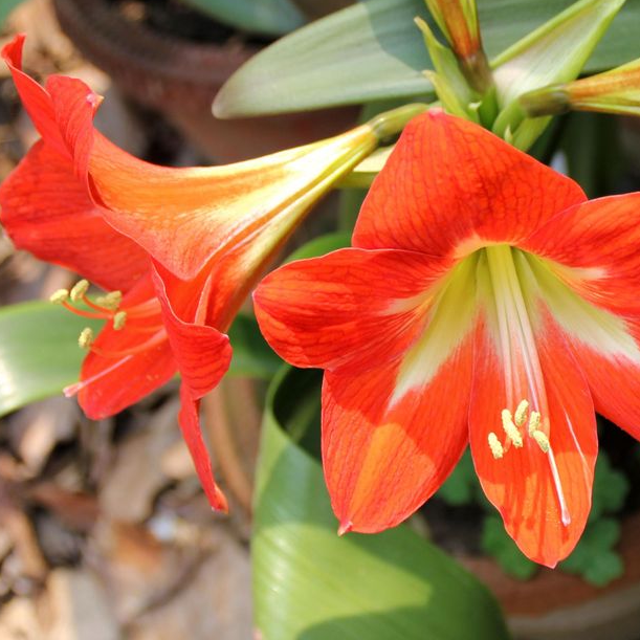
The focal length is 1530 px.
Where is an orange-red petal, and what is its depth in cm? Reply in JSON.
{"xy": [527, 467], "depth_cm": 43.8}
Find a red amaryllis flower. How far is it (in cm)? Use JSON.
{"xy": [499, 334], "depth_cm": 44.8}
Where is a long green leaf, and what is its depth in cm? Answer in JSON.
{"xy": [507, 16], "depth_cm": 49.9}
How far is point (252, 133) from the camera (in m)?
0.776
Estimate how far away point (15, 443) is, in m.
0.828
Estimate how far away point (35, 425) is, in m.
0.829
